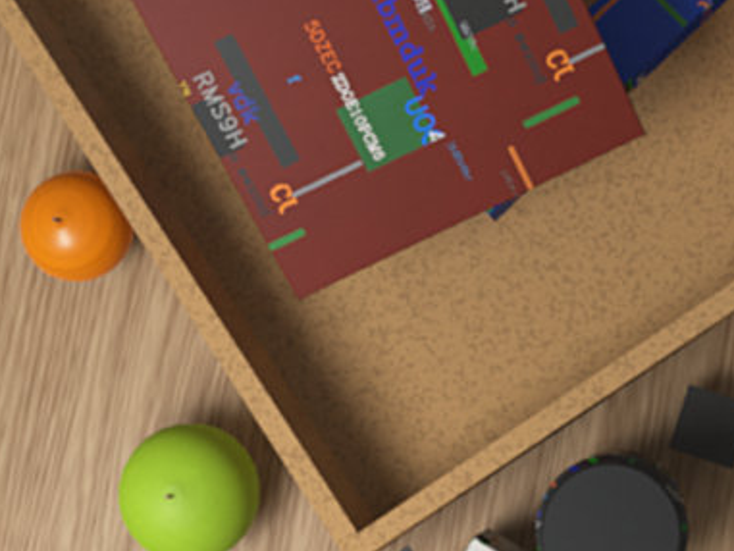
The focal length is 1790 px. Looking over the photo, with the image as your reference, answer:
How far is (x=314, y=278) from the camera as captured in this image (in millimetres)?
982

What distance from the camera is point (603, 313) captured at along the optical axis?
1057mm

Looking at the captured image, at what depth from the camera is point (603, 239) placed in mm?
1061

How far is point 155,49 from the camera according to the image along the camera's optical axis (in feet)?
3.660

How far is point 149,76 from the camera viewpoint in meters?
1.115

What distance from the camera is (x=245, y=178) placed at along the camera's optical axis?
964 millimetres

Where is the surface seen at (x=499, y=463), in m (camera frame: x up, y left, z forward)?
(-0.104, -0.074, 0.989)

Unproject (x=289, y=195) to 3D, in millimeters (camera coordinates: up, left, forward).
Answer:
(43, 41, 967)

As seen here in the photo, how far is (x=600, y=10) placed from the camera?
3.389ft

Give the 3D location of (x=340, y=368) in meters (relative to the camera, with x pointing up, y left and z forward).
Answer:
(-0.056, 0.016, 1.081)

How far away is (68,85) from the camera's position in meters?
1.047

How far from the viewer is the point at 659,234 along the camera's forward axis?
3.462ft
